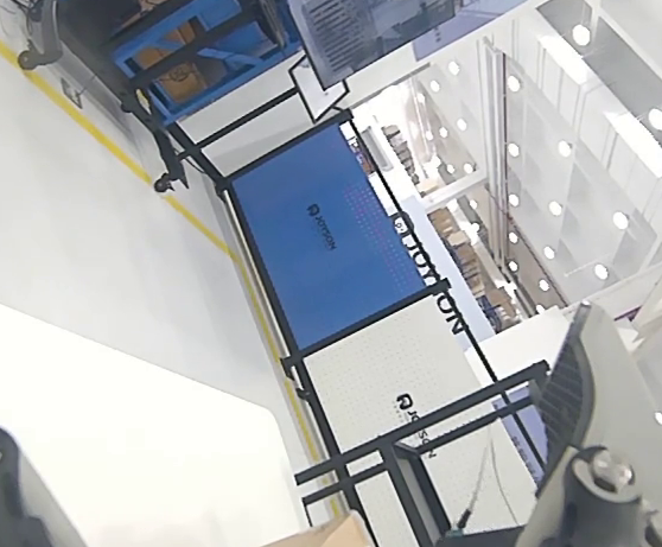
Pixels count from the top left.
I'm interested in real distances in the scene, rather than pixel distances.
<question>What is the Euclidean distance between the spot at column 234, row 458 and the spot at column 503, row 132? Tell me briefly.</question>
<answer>About 5.38 m apart.</answer>
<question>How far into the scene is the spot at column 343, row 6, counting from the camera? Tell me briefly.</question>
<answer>Its depth is about 2.59 m.</answer>
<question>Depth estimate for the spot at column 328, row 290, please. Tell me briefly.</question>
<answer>3.61 m, roughly.</answer>
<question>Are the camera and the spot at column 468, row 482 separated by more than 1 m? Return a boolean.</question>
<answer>true</answer>
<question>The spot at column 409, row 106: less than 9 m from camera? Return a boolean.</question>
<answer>true</answer>
